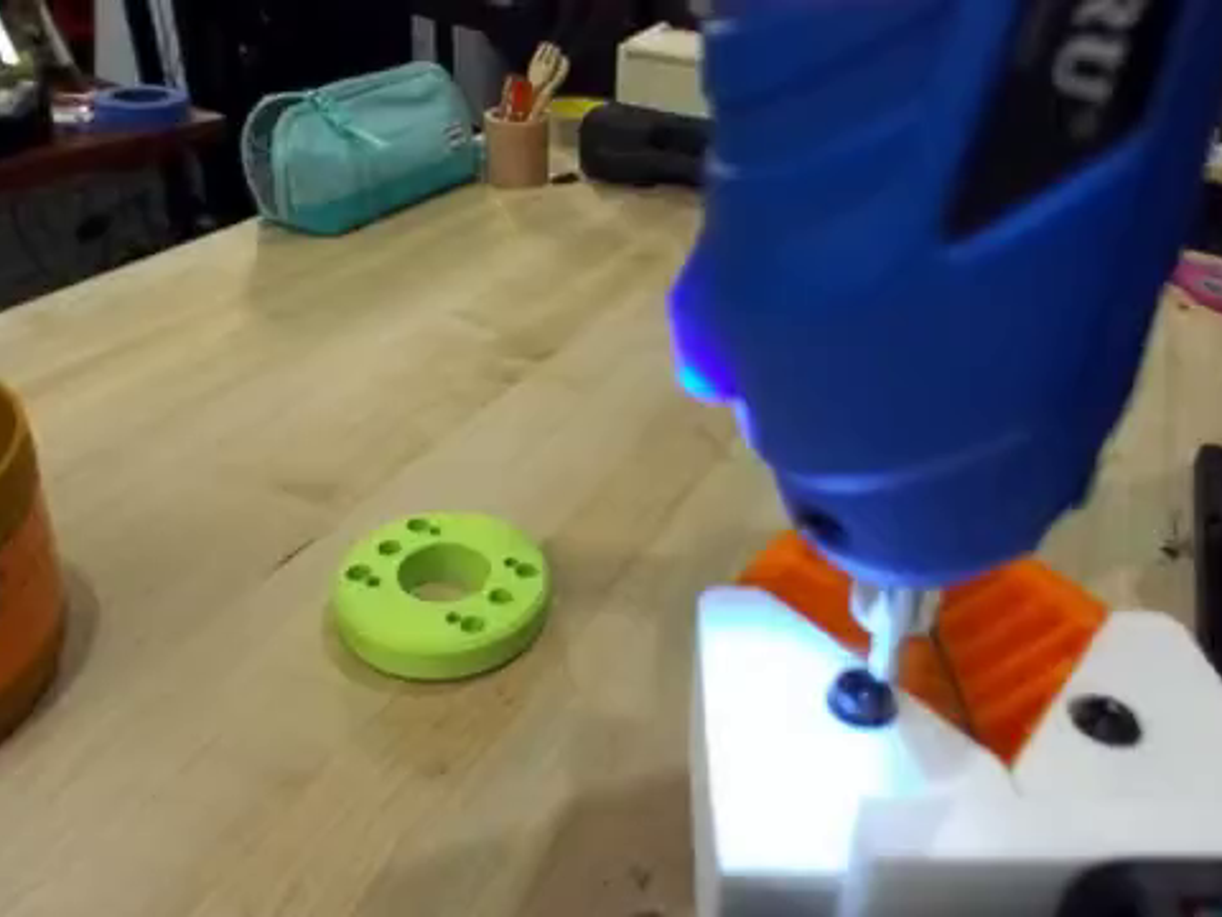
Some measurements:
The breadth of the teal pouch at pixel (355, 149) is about 10.9 centimeters.
